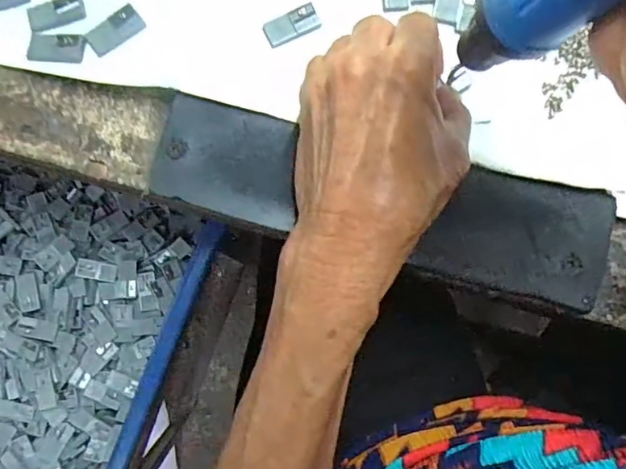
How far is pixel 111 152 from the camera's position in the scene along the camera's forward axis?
24.1 centimetres

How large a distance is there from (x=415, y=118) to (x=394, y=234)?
0.143 feet

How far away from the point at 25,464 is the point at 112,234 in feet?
0.593

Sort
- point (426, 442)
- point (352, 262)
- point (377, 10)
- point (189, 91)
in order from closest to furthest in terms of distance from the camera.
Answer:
point (352, 262)
point (189, 91)
point (377, 10)
point (426, 442)

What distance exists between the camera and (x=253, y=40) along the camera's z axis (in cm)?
25.2

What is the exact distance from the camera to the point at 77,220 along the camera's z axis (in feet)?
1.222

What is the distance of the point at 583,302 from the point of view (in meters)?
0.240

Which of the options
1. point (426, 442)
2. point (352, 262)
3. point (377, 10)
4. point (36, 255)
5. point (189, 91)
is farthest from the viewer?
point (36, 255)

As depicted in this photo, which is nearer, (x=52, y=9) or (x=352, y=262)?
(x=352, y=262)

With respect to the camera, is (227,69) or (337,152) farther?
(227,69)

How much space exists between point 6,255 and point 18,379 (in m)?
0.091

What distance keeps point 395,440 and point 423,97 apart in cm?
20.3

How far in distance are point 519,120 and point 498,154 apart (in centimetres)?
2.5

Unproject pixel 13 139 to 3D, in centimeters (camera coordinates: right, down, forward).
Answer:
(-14.6, -4.6, 23.6)

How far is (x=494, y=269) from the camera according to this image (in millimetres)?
240

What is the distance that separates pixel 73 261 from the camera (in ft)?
1.188

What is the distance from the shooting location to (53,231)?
36.7 cm

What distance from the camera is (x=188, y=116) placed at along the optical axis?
235mm

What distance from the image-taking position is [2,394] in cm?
34.8

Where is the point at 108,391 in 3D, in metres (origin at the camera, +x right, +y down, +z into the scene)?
(-0.150, 0.115, 0.361)

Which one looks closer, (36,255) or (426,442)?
(426,442)

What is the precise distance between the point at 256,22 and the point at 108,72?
0.078 m

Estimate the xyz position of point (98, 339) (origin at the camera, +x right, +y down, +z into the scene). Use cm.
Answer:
(-15.7, 7.7, 36.0)
